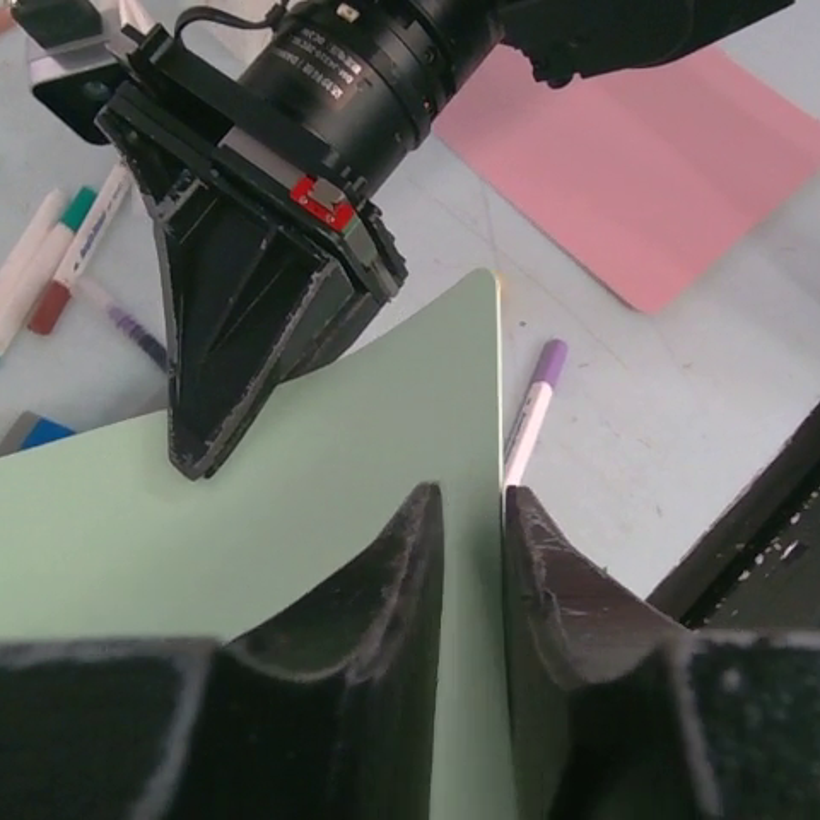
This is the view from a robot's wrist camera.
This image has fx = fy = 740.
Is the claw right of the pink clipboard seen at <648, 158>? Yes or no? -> No.
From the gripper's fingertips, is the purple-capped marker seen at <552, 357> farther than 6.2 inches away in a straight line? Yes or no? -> Yes.
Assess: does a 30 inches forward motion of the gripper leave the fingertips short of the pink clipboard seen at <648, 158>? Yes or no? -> No.
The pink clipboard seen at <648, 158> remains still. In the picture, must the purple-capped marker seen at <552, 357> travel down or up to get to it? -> Up.
